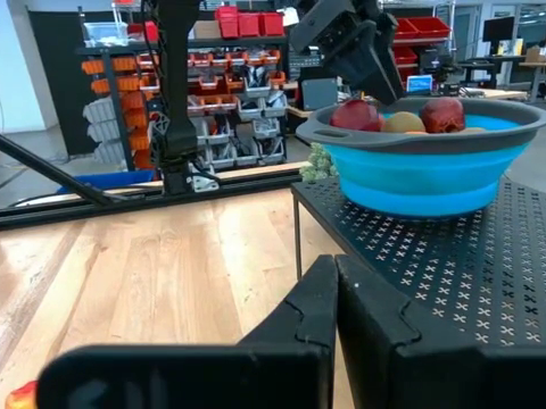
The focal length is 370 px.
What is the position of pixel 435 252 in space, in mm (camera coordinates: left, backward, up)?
(-117, -258, -35)

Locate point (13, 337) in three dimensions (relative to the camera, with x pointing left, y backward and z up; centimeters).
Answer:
(28.7, -42.1, -14.8)

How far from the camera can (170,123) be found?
0.69 metres

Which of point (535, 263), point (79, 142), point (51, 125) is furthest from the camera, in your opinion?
point (51, 125)

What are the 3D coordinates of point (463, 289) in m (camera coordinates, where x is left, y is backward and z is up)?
(-0.117, -0.217, -0.052)

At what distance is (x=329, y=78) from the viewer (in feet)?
7.63

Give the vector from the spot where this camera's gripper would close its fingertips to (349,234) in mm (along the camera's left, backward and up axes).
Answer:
(-45, -187, -5)

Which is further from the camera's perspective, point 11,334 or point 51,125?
point 51,125

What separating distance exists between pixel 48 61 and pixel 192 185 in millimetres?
3614

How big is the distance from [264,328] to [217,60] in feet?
7.76

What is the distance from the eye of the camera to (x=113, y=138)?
2.71 metres

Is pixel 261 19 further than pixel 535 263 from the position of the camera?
Yes

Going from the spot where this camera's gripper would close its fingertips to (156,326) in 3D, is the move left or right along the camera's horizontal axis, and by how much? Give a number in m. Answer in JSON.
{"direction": "left", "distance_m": 0.147}

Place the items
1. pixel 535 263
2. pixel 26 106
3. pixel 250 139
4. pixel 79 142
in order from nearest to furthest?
pixel 535 263 < pixel 250 139 < pixel 79 142 < pixel 26 106

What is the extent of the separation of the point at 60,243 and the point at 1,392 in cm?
32.4

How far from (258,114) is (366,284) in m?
2.33

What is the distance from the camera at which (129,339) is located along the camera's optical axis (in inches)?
15.84

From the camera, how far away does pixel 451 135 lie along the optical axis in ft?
0.78

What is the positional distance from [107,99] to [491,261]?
2771mm

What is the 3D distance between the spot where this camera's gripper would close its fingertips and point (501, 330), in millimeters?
134

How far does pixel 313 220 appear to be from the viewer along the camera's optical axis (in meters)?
0.64

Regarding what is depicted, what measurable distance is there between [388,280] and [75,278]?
46.1 centimetres

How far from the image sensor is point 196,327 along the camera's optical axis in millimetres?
410

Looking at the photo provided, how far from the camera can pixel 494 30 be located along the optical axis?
4545mm

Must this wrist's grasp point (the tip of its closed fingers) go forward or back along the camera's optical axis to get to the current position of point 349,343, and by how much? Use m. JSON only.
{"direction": "back", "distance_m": 0.025}

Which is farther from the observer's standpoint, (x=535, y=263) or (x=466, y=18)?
(x=466, y=18)

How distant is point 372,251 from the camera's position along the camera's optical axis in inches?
10.54
